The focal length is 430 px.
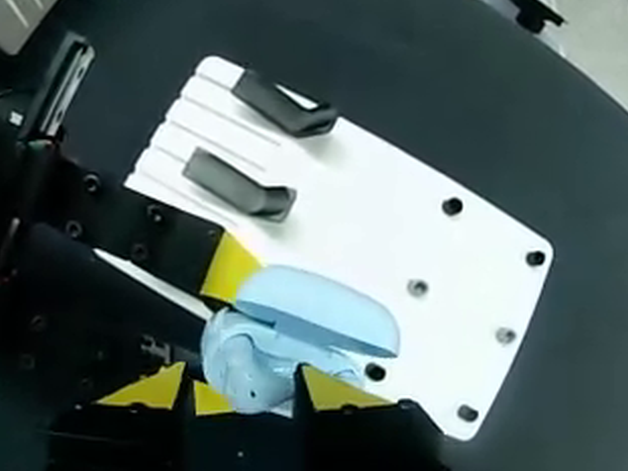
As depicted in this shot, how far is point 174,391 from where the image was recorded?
8.8 centimetres

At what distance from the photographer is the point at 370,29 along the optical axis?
305 mm

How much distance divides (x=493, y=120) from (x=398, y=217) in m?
0.12

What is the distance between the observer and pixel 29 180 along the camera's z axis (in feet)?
0.31

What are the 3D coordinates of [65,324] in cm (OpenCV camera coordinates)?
(-7.3, 2.8, 11.1)

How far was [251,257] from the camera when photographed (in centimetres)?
12.0

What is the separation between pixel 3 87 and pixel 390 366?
361 mm

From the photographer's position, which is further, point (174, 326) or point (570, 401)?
point (570, 401)

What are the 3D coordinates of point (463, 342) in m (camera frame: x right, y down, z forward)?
(0.105, 0.074, 0.278)

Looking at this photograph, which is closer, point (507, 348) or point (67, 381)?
point (67, 381)

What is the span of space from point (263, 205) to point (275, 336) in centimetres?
13.9

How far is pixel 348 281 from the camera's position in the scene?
271 millimetres

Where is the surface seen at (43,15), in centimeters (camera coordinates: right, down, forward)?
(-21.9, -18.4, 26.6)

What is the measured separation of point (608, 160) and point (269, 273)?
0.37 metres

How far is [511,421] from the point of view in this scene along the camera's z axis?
0.29 meters

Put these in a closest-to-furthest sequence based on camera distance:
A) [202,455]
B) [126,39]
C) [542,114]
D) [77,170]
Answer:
[77,170]
[202,455]
[126,39]
[542,114]

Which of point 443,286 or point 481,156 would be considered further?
point 481,156

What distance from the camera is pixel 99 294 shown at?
254mm

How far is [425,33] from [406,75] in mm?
48

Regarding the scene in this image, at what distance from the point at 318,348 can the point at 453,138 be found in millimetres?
235

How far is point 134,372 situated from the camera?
0.12 m

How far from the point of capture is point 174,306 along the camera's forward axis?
0.26 meters

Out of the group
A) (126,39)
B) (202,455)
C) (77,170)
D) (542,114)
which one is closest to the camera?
(77,170)
